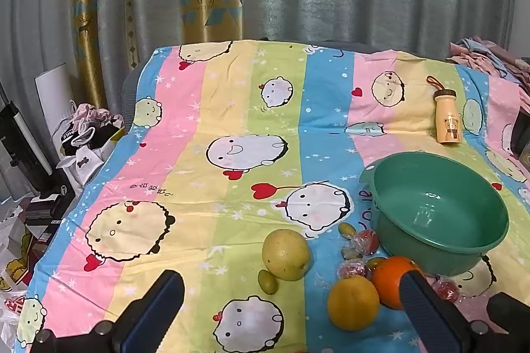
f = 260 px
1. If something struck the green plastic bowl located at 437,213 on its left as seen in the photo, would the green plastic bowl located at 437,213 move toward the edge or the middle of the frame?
the edge
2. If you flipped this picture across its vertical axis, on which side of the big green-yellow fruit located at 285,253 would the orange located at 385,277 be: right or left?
left
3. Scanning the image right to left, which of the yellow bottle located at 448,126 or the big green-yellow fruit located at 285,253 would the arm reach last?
the big green-yellow fruit
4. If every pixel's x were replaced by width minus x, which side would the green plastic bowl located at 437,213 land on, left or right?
left
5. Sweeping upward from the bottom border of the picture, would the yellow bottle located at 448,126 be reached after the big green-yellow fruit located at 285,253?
yes
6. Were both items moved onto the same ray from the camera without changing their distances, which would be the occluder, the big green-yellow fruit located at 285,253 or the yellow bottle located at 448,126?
the big green-yellow fruit
